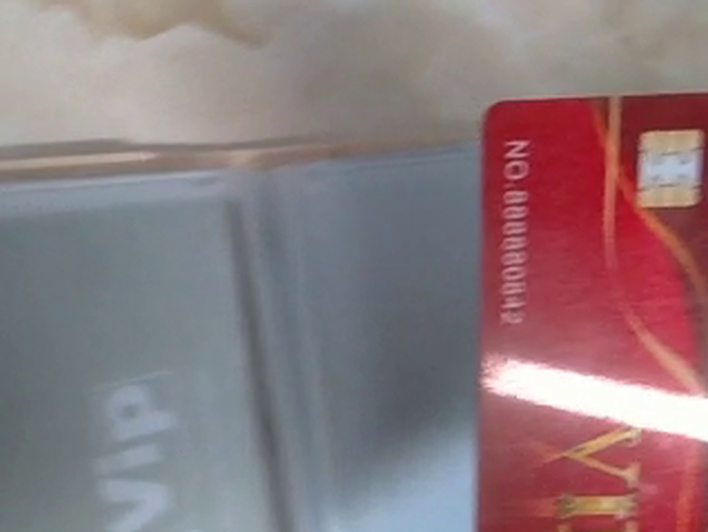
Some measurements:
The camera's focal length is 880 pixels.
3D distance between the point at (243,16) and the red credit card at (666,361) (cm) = 9.9
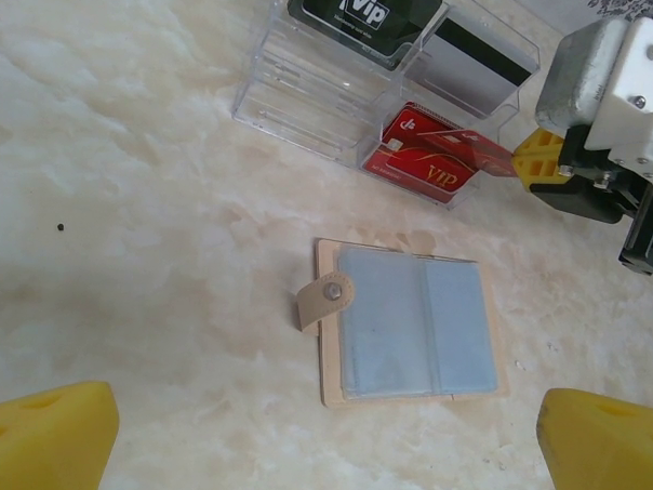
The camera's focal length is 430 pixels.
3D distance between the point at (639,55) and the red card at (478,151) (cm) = 16.3
